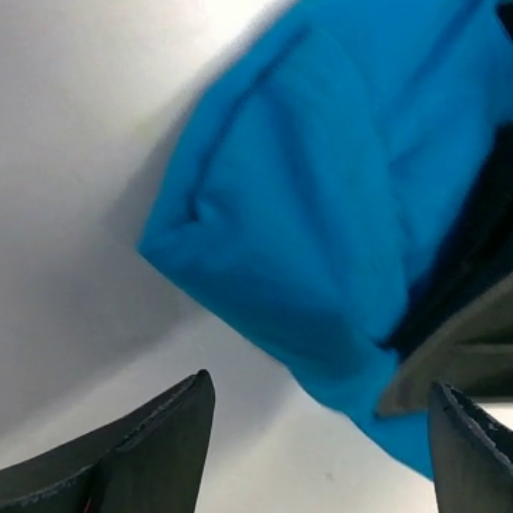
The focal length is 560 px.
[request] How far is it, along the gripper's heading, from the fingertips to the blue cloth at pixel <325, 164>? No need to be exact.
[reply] Roughly 6 cm
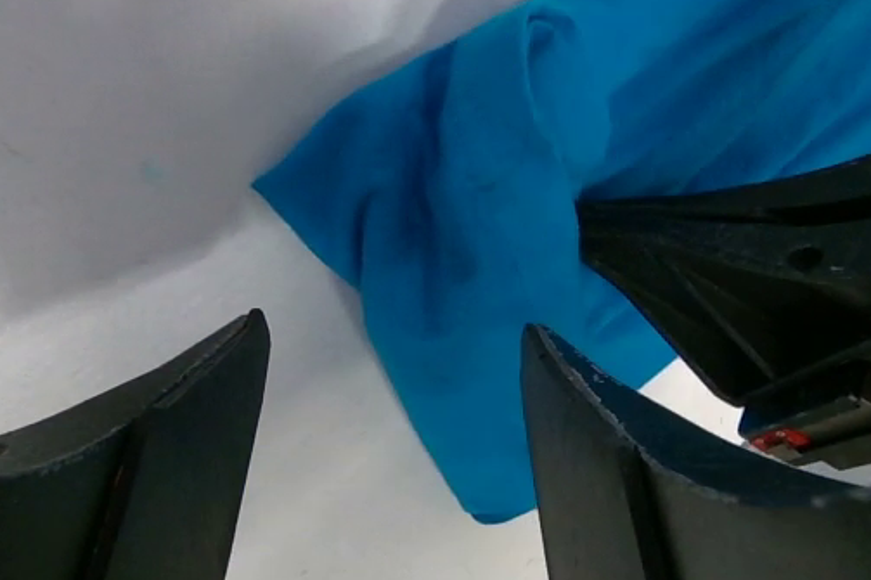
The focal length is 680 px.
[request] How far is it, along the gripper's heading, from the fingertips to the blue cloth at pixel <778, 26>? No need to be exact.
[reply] Roughly 13 cm
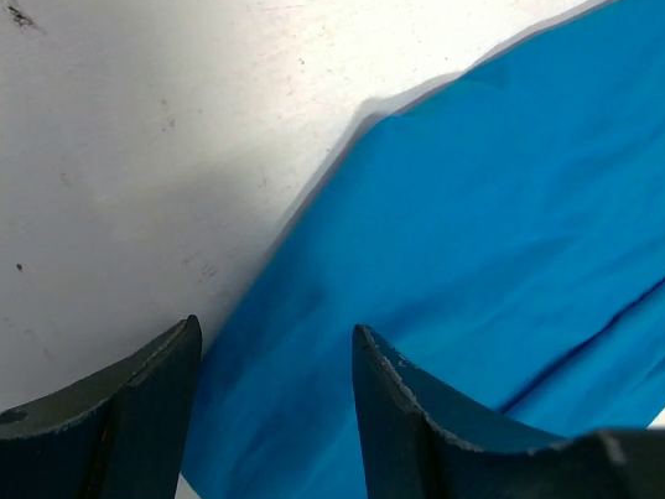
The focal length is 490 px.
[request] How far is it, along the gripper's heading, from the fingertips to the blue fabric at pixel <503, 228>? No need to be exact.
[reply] Roughly 7 cm
